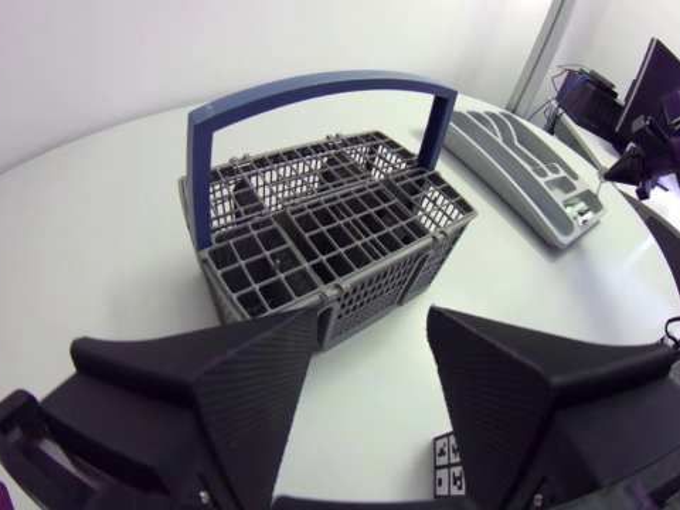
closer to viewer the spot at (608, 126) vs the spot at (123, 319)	spot at (123, 319)
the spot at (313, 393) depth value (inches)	10.4
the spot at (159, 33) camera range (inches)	16.1
